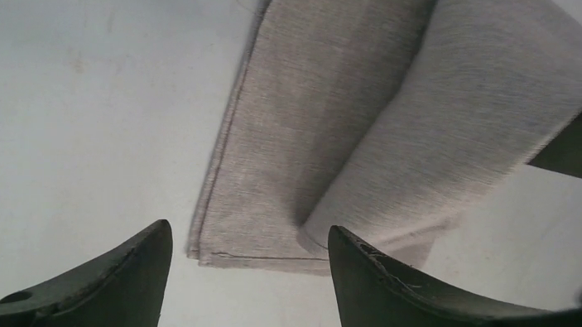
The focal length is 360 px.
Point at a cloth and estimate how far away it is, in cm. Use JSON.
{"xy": [369, 141], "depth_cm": 26.0}
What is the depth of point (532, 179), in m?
0.371
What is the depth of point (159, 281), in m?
0.134
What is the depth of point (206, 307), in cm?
29.1
